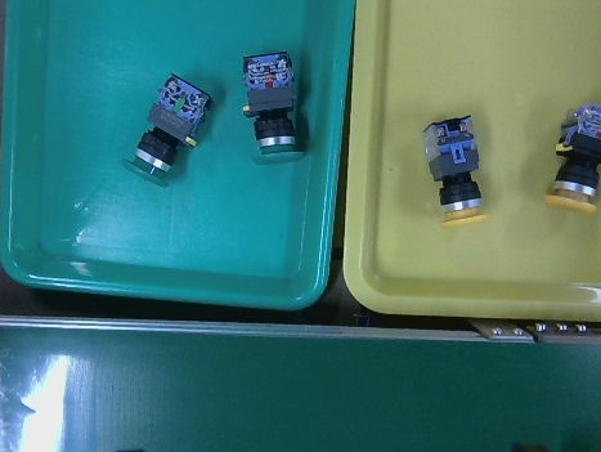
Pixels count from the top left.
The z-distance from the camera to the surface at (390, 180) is 18.6in.
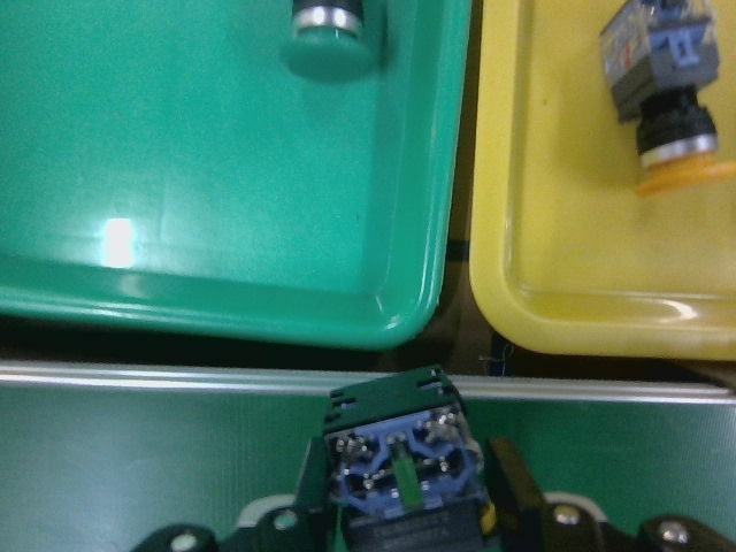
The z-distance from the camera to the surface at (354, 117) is 10.4in.
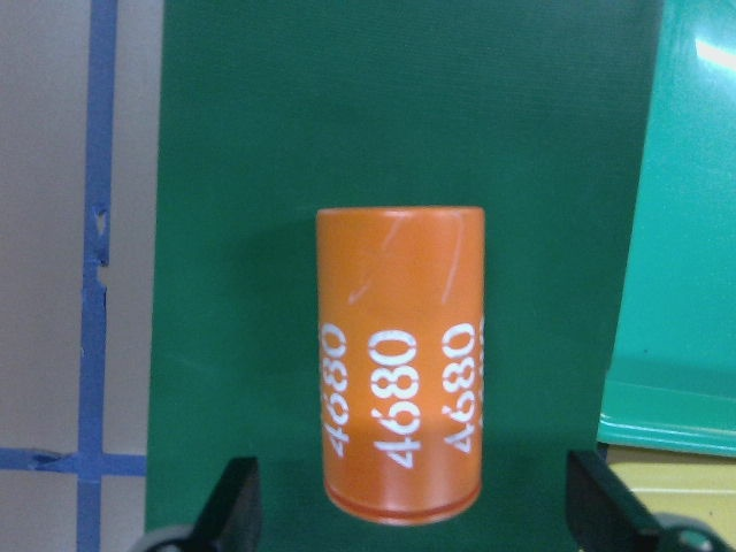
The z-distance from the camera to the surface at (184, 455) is 6.5in.
